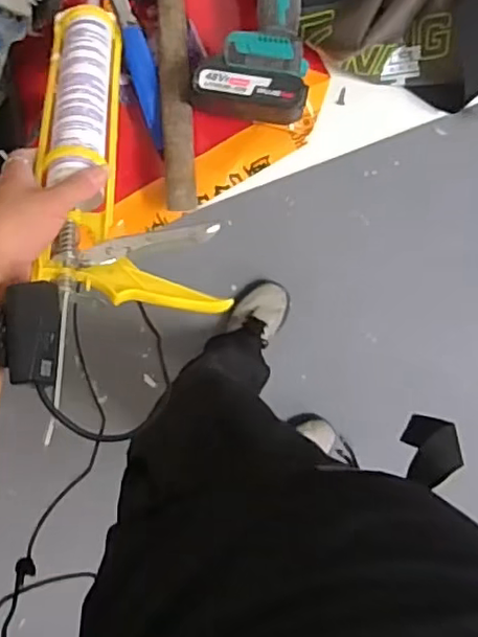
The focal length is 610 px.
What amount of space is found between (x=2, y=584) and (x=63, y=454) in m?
0.160

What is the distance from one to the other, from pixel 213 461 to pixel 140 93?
1.273ft

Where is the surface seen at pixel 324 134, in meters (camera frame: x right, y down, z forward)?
(0.087, -0.200, 0.686)

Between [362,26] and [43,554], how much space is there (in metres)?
0.667

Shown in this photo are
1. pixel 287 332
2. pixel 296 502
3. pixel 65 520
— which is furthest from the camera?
pixel 287 332

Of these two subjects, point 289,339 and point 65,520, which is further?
point 289,339

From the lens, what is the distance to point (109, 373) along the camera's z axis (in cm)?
144.3

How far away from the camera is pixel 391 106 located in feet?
2.243

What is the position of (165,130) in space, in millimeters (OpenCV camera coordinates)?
(-79, -197, 631)

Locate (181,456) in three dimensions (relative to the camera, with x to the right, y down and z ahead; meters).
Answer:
(-0.063, 0.140, 0.631)

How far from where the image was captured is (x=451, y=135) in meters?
1.456

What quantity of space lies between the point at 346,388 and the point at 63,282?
112.0cm

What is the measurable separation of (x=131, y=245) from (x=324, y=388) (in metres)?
1.069

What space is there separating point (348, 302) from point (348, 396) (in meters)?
0.218

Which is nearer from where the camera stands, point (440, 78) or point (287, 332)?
point (440, 78)

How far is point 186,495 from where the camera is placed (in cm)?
51.7

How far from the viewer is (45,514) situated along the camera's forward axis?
0.722m

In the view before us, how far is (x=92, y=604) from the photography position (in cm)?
46.5

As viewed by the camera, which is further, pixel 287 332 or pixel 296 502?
pixel 287 332

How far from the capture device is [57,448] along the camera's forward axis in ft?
2.441

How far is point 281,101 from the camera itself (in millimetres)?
592

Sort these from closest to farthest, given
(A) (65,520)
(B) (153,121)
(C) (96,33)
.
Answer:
1. (C) (96,33)
2. (B) (153,121)
3. (A) (65,520)

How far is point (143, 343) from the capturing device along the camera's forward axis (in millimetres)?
1463
